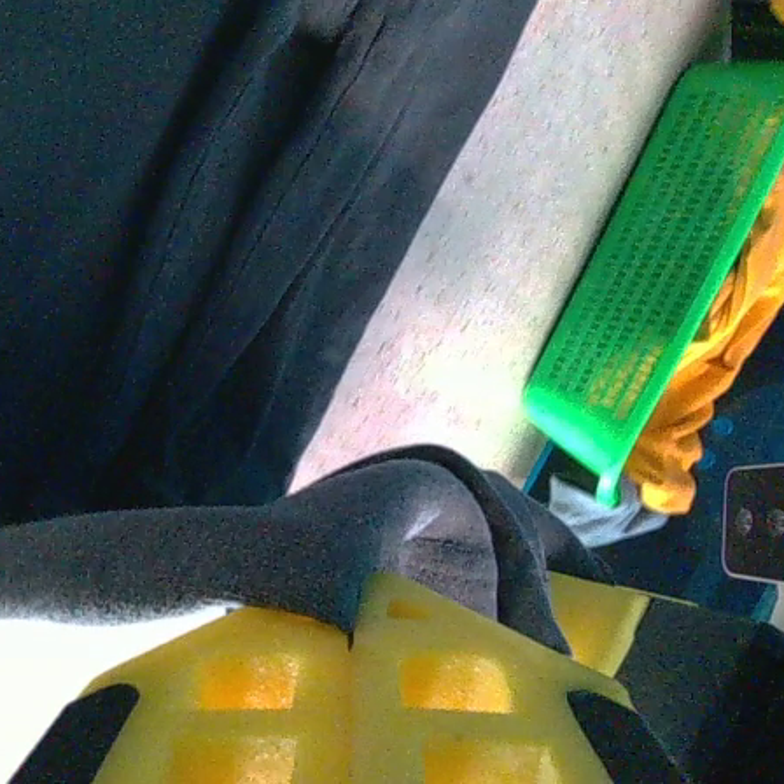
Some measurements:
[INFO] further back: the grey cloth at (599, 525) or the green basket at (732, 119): The grey cloth
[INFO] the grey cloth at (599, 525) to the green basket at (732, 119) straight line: 32.6 cm
